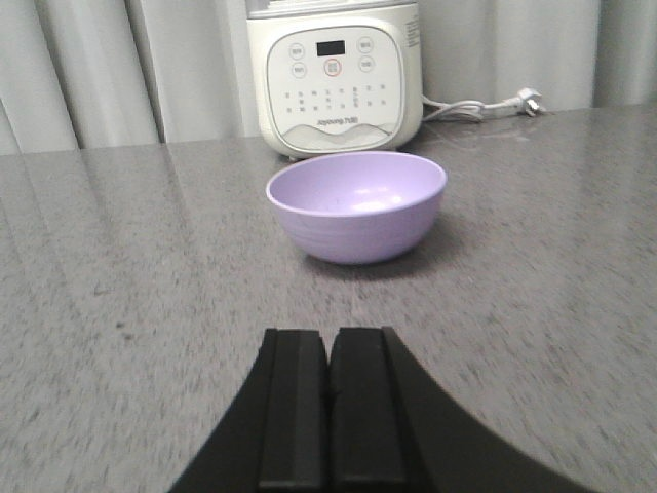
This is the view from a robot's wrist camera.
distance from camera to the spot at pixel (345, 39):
20.9 inches
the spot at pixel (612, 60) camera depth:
28.3 inches
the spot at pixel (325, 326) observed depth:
12.4 inches
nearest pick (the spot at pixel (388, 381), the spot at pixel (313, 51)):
the spot at pixel (388, 381)
